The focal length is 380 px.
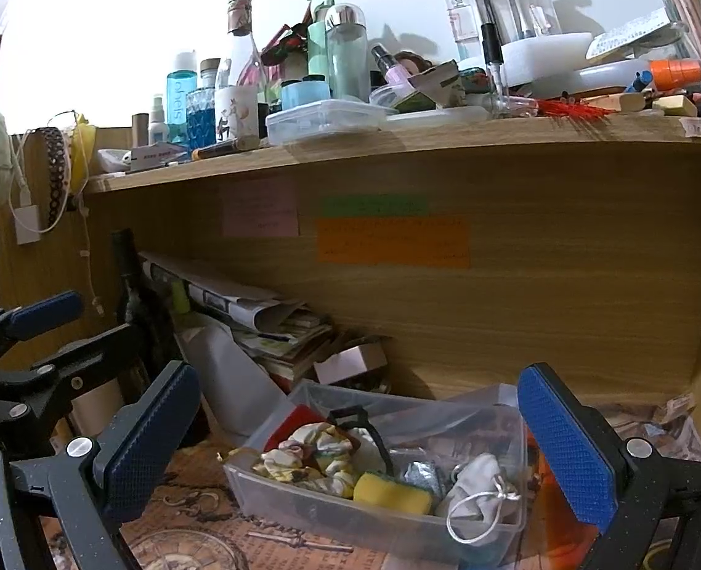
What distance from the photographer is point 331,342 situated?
51.9cm

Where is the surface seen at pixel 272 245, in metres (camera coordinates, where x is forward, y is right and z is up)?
(0.559, -0.117, 0.058)

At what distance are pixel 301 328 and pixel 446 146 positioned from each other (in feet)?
1.140

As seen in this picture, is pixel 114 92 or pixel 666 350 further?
pixel 114 92

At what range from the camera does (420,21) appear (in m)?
0.385

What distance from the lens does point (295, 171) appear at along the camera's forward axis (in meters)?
0.503

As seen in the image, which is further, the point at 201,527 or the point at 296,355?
the point at 296,355

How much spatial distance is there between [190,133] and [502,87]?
0.310 m

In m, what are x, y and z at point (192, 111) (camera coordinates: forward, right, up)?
(0.346, -0.168, 0.179)

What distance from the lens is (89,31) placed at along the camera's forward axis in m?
0.672

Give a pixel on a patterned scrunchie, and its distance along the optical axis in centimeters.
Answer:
(310, 454), 32.5 centimeters

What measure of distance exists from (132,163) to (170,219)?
0.224 meters

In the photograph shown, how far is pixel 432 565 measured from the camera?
0.255 meters

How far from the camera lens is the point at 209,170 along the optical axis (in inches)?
11.52

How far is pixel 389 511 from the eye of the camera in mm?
255

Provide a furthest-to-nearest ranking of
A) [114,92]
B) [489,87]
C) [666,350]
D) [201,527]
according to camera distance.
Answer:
[114,92] > [666,350] > [201,527] > [489,87]

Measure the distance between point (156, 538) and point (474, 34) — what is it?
1.969ft

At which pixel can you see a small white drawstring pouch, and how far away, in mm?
(476, 488), 229 mm

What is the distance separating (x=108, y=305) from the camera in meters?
0.472

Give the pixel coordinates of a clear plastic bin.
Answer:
[380, 494]
